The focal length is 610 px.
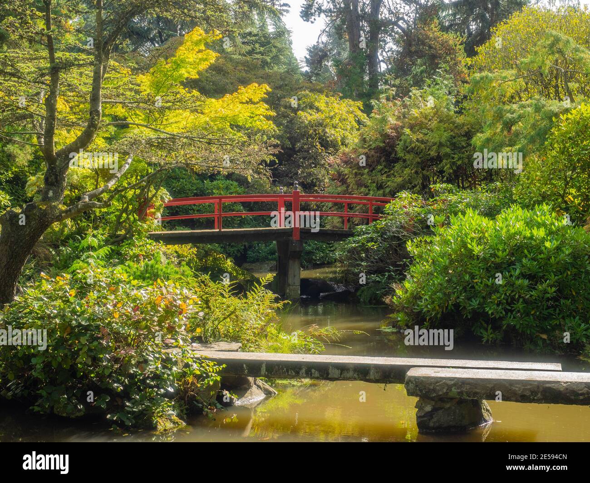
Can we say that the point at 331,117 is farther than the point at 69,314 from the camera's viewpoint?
Yes

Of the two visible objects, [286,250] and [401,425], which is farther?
[286,250]

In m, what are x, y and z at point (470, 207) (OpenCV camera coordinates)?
(3.43, -0.67, 11.88)

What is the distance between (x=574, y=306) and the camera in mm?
7535

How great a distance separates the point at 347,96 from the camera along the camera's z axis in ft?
90.2

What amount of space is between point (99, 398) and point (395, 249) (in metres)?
9.51

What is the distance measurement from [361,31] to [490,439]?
26.7 metres

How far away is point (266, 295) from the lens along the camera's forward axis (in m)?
8.25

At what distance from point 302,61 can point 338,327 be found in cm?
3440

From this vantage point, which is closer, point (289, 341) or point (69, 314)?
point (69, 314)

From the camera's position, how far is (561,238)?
781 cm

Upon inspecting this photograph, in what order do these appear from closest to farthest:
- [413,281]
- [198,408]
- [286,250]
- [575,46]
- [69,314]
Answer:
1. [69,314]
2. [198,408]
3. [413,281]
4. [575,46]
5. [286,250]

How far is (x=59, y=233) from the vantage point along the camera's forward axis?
1081 cm

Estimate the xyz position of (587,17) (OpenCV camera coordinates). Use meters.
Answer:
(8.01, -6.14, 16.70)

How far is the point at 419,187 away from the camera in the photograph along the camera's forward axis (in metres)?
16.8

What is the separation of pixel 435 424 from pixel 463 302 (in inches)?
120

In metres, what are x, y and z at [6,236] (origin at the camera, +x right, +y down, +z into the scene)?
(-2.99, -0.05, 6.32)

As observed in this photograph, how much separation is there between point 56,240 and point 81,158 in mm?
1759

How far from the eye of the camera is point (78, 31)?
22.5 ft

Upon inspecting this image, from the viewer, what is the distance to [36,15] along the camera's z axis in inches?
261

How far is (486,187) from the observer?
13680 mm

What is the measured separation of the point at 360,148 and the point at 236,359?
1349 centimetres

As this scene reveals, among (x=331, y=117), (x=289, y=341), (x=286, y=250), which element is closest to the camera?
(x=289, y=341)
